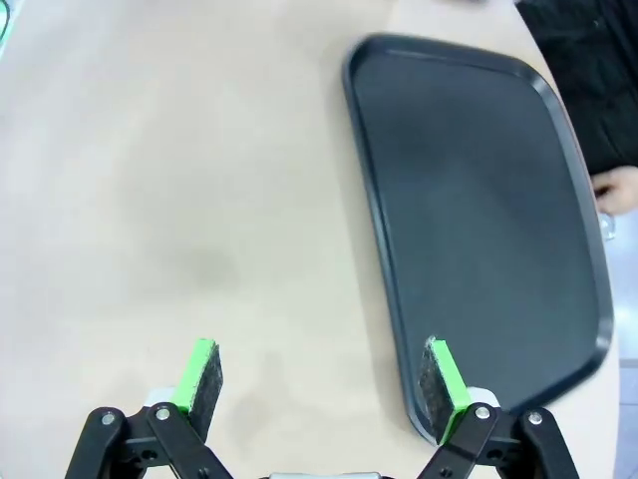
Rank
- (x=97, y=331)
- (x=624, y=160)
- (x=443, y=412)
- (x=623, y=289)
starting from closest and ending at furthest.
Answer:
(x=443, y=412), (x=97, y=331), (x=624, y=160), (x=623, y=289)

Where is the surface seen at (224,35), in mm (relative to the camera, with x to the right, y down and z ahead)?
(-77, -171, 247)

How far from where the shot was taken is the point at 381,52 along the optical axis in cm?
27.4

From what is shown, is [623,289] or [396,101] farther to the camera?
[623,289]

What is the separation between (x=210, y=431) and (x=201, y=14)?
31.5 centimetres

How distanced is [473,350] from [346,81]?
0.729 ft

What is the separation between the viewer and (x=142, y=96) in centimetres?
22.2

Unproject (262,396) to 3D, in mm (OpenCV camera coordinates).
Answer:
(-36, 92, 206)

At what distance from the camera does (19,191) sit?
0.19 metres

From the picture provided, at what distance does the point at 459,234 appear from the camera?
10.22 inches

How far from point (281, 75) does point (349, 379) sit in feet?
0.73

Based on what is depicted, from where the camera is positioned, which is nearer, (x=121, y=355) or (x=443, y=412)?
(x=443, y=412)

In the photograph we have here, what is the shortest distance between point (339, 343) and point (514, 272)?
0.16 meters

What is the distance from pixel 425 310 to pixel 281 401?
0.12m

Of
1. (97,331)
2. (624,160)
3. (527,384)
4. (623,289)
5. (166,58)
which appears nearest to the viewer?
(97,331)

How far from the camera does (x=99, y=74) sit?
0.22 meters

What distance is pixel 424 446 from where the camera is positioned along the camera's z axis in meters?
0.23

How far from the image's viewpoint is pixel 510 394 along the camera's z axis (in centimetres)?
24.8

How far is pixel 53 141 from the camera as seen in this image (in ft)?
0.65

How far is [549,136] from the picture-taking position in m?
0.31

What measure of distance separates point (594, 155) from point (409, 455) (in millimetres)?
446

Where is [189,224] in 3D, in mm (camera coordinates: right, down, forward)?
(-82, -15, 215)
